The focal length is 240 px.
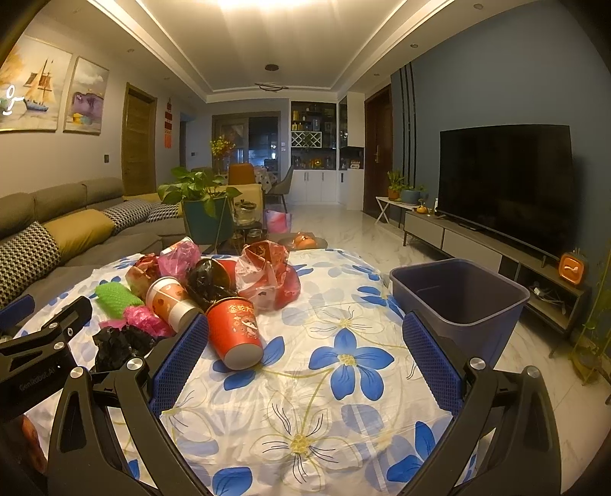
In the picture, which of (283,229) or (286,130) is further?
(286,130)

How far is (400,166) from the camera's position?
10.069 ft

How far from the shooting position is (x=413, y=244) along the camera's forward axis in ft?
8.157

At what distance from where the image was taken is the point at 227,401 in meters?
0.208

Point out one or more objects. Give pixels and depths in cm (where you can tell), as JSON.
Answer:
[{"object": "red-and-clear bag", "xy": [267, 281]}, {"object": "black bag", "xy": [208, 282], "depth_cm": 32.1}, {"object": "dark blue bin", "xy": [458, 298], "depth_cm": 47.5}, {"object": "red cup", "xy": [235, 330], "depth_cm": 26.3}, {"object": "TV", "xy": [504, 187]}]

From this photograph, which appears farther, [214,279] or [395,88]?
[395,88]

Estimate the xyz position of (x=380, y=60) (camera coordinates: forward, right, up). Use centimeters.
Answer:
(238.7, 105.7, 265.6)

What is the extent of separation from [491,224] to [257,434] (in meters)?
1.989

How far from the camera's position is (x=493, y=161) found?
1.298 m

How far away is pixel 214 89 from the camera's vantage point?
3.815m

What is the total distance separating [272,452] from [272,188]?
3.687m

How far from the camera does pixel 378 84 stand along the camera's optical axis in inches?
129.50

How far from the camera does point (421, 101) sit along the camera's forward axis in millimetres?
2268

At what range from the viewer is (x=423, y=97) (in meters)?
2.193

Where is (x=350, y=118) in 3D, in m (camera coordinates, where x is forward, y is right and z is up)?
(4.127, 0.902, 2.630)

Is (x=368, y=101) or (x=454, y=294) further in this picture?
(x=368, y=101)

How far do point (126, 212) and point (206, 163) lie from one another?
351.2 centimetres

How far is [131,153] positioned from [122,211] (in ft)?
4.548
